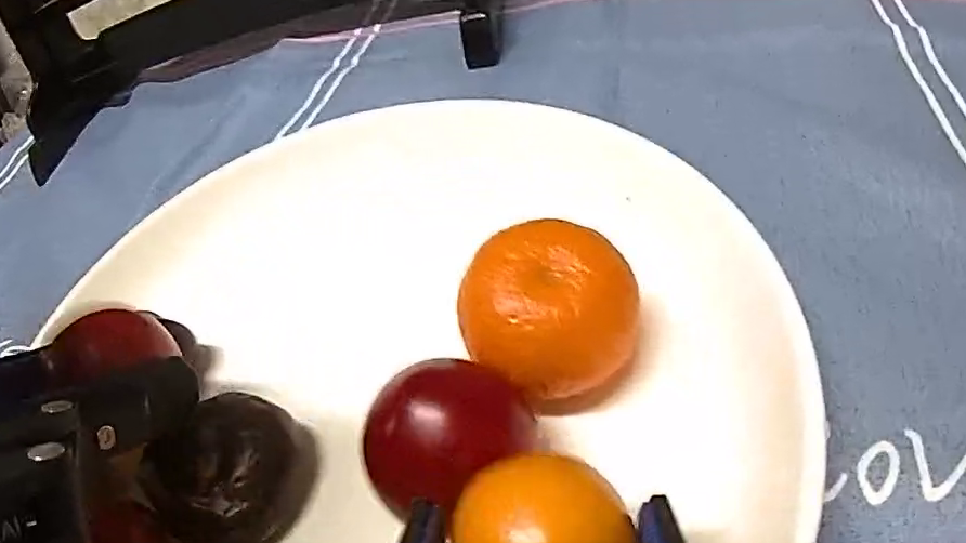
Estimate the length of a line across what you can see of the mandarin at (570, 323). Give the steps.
Real size ~ 4.8 cm
Endpoints: (477, 251), (630, 370)
Size in pixels = sqrt((630 - 477)**2 + (370 - 251)**2) = 194 px
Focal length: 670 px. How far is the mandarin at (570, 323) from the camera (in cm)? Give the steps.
Depth = focal length * real size / size in pixels = 670 * 4.8 / 194 = 16.6 cm
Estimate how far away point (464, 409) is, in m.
0.136
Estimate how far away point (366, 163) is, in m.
0.235
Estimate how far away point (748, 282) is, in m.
0.158
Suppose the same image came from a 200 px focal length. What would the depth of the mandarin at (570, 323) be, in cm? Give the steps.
Depth = focal length * real size / size in pixels = 200 * 4.8 / 194 = 4.9 cm
